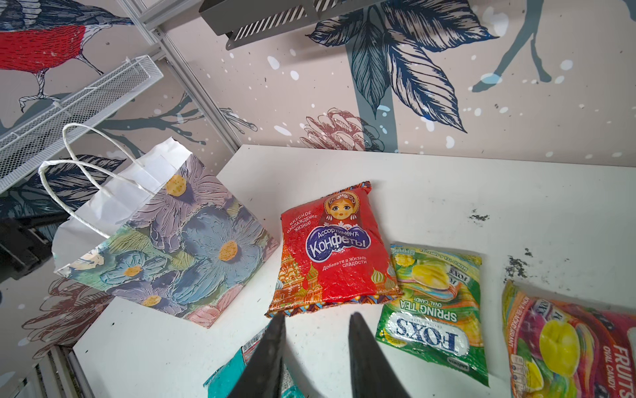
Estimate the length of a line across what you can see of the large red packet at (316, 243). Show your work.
Physical size ≈ 19.3 cm
Opposite edges: (305, 204), (334, 304)
Size in the image = sqrt((334 - 305)^2 + (304 - 204)^2) = 104 px
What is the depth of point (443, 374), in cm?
29.2
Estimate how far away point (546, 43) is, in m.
0.32
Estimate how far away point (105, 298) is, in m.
0.65
